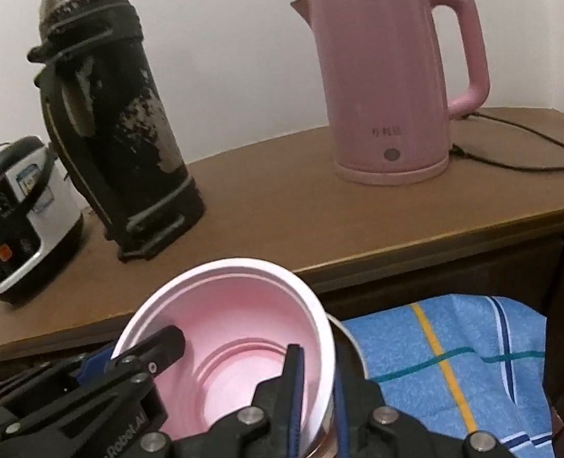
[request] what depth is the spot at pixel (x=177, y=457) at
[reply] about 6 cm
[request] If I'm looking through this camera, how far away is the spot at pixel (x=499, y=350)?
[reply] about 19 cm
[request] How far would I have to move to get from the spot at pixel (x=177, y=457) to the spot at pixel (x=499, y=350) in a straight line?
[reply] about 25 cm
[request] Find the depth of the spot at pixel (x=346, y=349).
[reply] about 16 cm
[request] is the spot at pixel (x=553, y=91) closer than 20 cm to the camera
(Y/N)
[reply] N
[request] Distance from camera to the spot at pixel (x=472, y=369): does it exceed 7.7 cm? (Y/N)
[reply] Y
